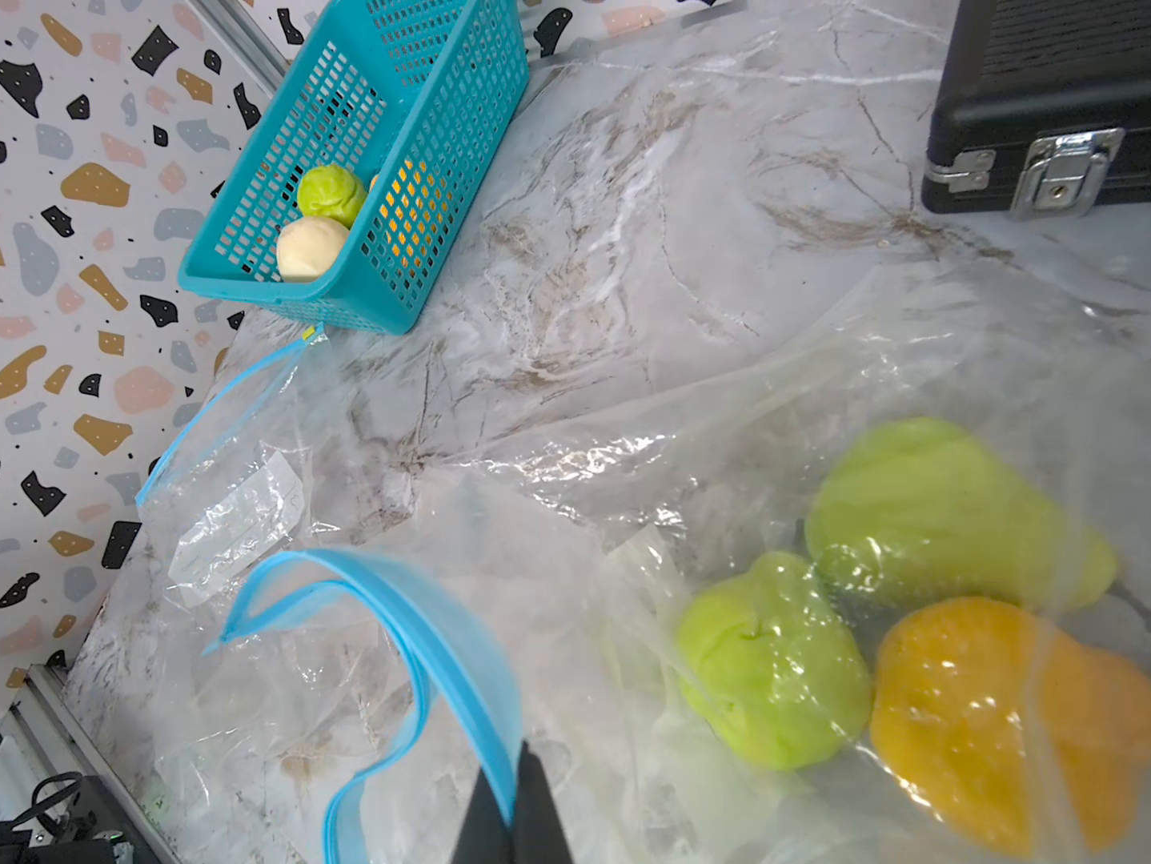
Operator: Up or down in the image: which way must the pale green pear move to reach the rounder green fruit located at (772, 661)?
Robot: Down.
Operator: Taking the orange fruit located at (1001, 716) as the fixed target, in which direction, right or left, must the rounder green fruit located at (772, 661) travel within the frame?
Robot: Right.
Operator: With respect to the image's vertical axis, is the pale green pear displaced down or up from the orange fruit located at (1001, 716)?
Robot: Up.
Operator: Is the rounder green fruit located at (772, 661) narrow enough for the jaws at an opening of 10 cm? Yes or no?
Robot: Yes.
